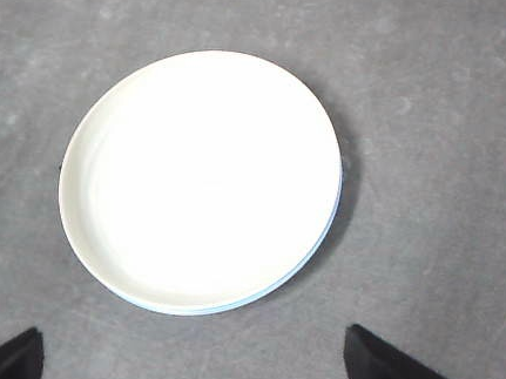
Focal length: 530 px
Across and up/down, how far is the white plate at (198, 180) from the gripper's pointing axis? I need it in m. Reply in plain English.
The sideways and vertical offset from the gripper's axis to the white plate at (198, 180) is 0.004m right and 0.048m down.
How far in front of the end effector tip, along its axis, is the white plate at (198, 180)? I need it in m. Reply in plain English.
Ignoring sideways offset, the white plate at (198, 180) is ahead of the fingertips along the tool axis by 0.282m.
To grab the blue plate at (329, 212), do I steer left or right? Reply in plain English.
The side of the gripper that the blue plate at (329, 212) is on is the right.
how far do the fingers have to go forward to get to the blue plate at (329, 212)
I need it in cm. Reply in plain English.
Measured along the approach axis, the fingertips are short of the blue plate at (329, 212) by 22.1cm.
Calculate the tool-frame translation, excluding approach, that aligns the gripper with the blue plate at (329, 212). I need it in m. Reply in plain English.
To line the gripper up with the blue plate at (329, 212) in its own frame, it should move 0.089m right and 0.052m down.
